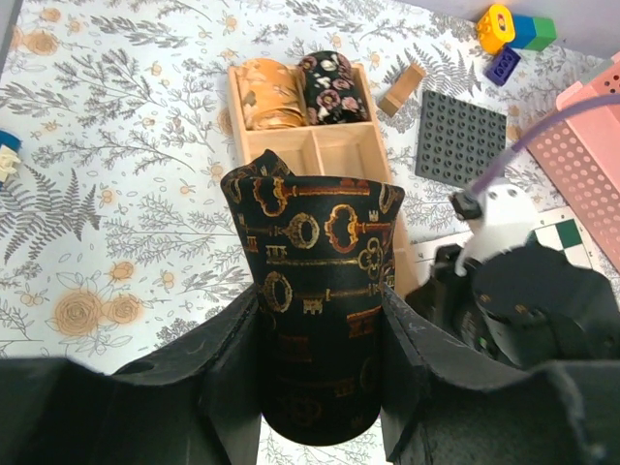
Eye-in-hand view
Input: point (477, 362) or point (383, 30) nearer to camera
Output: point (477, 362)
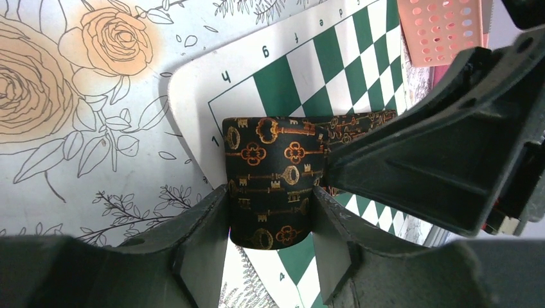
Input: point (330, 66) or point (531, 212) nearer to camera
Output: point (531, 212)
